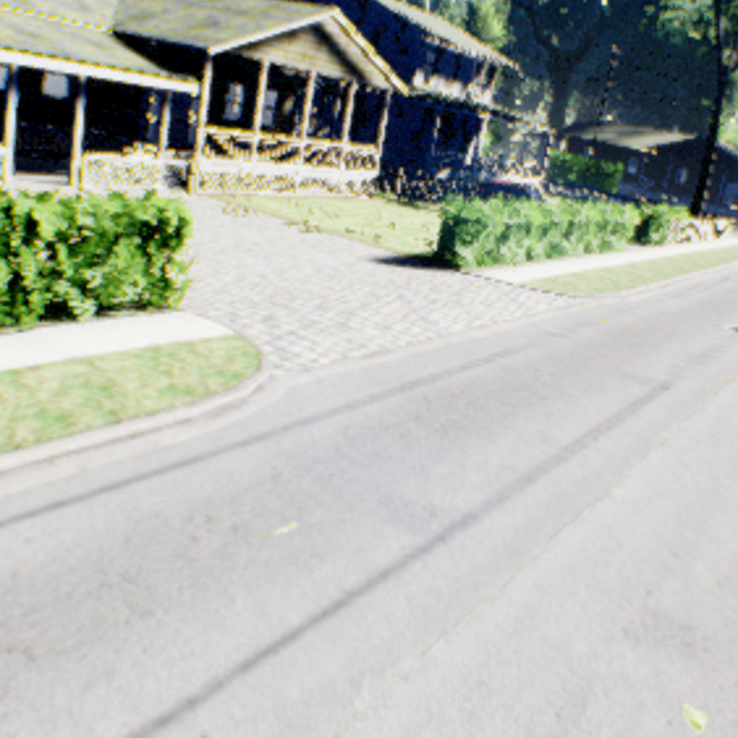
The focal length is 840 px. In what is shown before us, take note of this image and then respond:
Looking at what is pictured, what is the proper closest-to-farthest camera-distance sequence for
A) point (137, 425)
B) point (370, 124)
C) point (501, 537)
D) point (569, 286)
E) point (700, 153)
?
point (501, 537)
point (137, 425)
point (569, 286)
point (370, 124)
point (700, 153)

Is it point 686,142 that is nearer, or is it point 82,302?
point 82,302

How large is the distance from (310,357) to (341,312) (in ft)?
9.66

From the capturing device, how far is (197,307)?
1487cm

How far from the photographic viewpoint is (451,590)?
7492 mm

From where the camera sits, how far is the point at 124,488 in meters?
8.45

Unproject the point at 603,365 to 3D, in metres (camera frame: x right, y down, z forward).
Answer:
(4.57, -0.09, 15.73)

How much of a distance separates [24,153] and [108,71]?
243 inches

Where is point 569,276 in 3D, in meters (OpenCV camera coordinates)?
(6.13, -2.83, 24.64)

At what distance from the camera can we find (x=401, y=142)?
49.5m

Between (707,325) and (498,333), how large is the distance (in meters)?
8.10

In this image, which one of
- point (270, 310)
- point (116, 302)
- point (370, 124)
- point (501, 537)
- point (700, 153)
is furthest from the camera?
point (700, 153)

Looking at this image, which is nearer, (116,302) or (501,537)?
(501,537)

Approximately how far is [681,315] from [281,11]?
17.3 m

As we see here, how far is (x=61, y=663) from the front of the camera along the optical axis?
600cm

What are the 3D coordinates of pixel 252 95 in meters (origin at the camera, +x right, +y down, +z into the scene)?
(-4.65, -11.43, 35.17)

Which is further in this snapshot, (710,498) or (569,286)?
(569,286)

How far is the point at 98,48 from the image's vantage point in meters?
25.1

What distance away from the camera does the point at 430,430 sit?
1103cm

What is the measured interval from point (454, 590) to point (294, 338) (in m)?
7.12

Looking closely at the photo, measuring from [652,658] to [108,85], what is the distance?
2817cm

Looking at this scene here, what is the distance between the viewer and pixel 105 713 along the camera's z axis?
5611 millimetres

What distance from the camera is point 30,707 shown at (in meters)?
5.58
